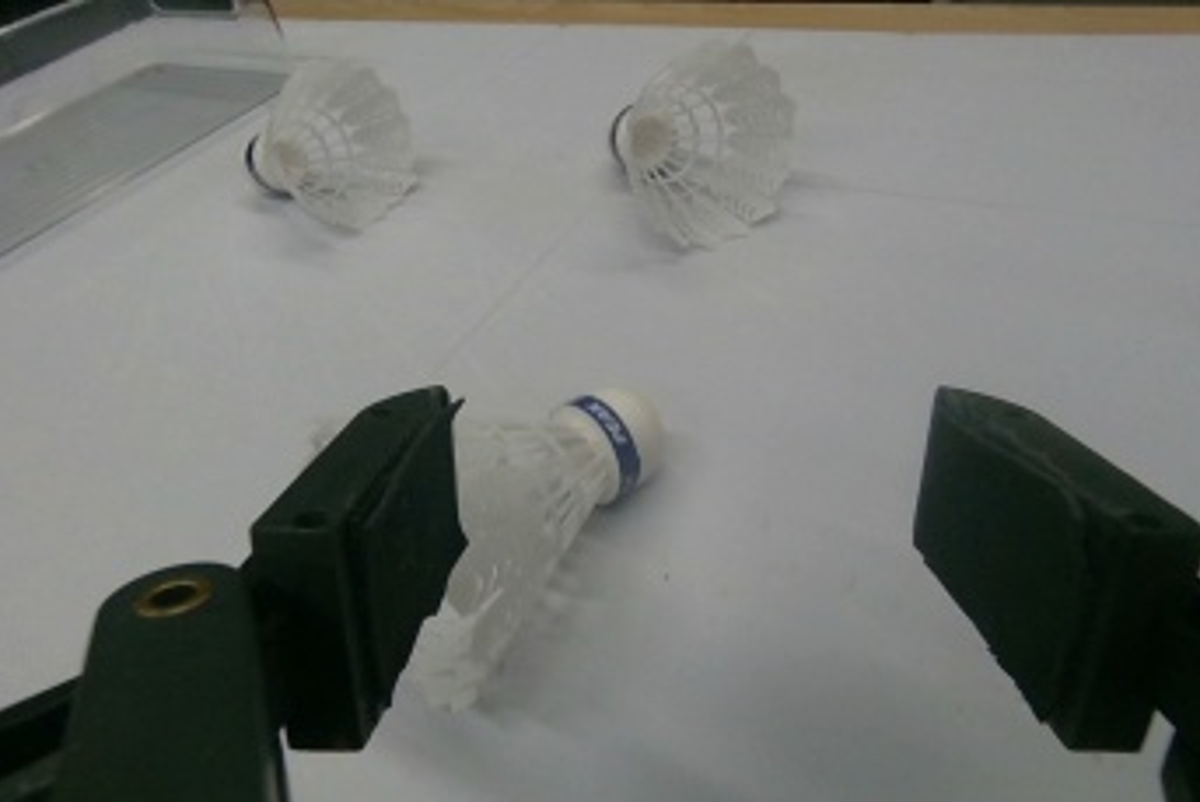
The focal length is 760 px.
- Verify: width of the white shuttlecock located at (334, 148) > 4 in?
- no
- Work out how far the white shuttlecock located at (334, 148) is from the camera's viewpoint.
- Roughly 32.8 cm from the viewpoint.
